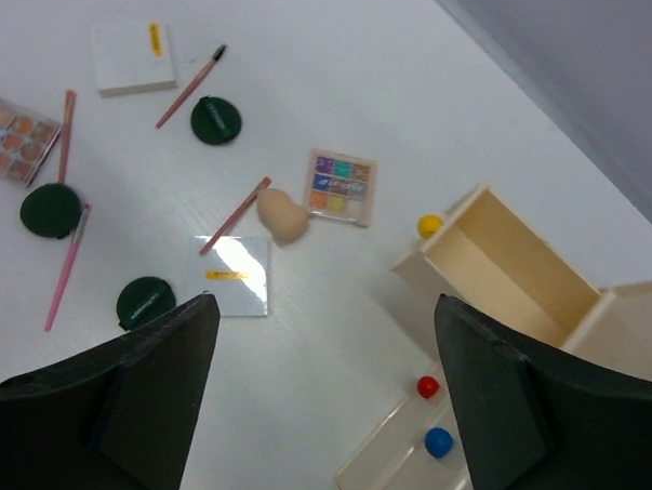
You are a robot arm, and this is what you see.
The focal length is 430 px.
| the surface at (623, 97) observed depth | 456 millimeters |
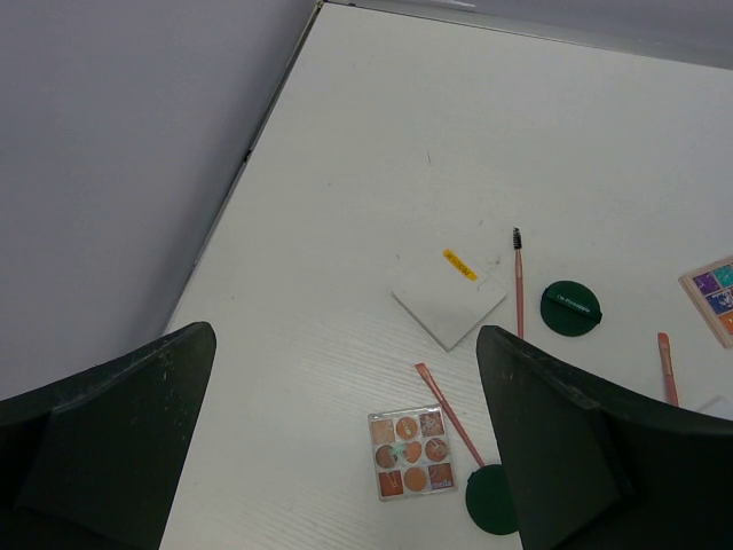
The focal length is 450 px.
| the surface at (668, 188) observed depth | 432 millimeters |
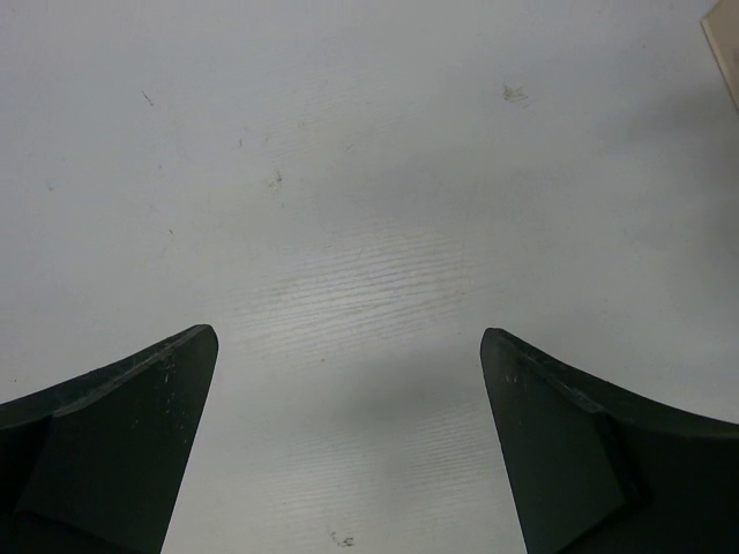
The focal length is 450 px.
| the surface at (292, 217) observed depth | 349 millimeters |
